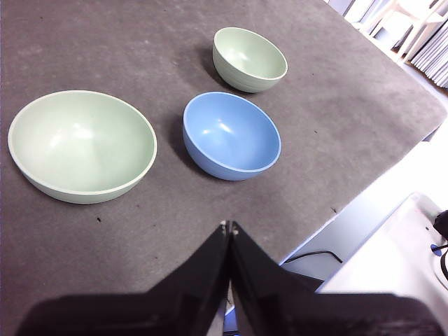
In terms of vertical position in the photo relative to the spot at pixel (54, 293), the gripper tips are further up.
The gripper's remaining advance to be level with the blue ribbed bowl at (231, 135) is 351 millimetres.
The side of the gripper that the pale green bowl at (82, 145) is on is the left.
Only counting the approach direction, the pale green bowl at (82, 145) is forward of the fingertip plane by 249 millimetres.
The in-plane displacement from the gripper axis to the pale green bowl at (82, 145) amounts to 173 millimetres to the left and 35 millimetres down.
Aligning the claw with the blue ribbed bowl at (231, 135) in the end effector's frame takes 3 millimetres to the right and 49 millimetres down.
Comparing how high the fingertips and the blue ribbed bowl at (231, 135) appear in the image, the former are lower.
